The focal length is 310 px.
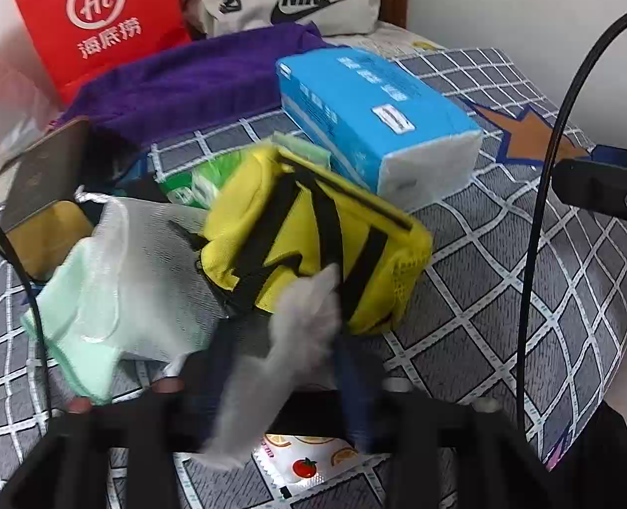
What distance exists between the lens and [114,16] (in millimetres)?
250

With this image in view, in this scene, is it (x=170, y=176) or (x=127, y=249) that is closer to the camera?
(x=127, y=249)

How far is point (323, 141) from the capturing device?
20.8 cm

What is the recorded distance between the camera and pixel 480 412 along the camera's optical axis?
6.7cm

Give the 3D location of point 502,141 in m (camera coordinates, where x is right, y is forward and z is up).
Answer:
(0.187, 0.240, 0.107)

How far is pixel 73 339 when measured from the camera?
0.337 feet

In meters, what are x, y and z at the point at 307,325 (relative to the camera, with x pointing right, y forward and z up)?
(-0.002, 0.103, -0.024)

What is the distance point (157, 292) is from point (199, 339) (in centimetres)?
2.6

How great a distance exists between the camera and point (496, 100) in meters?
0.30

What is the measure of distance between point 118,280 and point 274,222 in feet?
0.23

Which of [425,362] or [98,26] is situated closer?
[425,362]

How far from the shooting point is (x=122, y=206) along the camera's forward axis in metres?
0.12

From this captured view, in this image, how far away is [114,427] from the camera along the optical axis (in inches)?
2.25

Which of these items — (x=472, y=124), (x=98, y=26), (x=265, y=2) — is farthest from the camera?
(x=265, y=2)

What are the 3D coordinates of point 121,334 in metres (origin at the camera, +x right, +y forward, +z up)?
(-0.077, 0.103, -0.033)

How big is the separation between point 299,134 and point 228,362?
20.9 centimetres

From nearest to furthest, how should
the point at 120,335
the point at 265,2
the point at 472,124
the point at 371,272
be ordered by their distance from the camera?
the point at 120,335, the point at 371,272, the point at 472,124, the point at 265,2

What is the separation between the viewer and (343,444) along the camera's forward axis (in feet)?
0.39

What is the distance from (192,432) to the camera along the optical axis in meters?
0.06

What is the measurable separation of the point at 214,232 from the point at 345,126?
0.330 feet

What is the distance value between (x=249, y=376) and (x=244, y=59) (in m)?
0.40

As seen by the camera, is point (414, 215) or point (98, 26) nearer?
point (414, 215)

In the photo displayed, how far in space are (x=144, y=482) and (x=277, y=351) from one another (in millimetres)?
61
